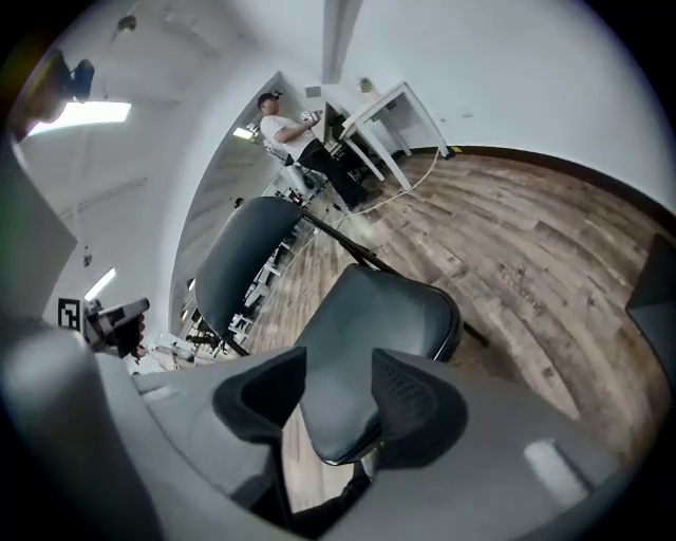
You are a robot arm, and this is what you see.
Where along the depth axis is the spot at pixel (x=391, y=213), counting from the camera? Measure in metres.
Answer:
1.31
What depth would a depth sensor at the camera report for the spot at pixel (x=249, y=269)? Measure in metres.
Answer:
0.42
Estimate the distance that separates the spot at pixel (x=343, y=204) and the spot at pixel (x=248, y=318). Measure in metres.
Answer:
3.03
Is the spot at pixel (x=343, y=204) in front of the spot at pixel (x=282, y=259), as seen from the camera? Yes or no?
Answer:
yes
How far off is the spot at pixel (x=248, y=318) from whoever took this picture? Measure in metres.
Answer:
3.11
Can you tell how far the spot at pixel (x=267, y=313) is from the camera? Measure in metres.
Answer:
2.45
